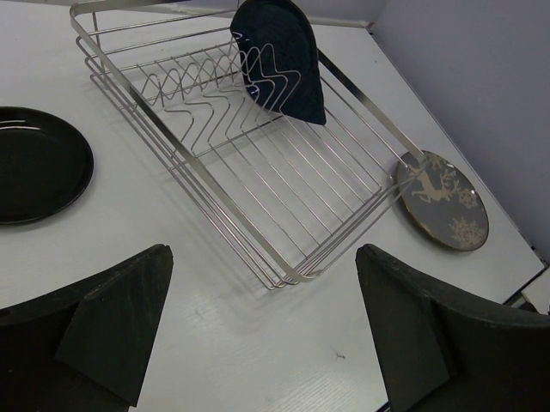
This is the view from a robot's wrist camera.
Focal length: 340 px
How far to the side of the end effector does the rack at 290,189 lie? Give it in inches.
right 1.1 in

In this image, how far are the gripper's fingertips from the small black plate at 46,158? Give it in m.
0.353 m

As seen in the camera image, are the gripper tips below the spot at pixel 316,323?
no

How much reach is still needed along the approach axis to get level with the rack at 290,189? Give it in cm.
26.2 cm

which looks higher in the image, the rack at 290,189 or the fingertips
the rack at 290,189

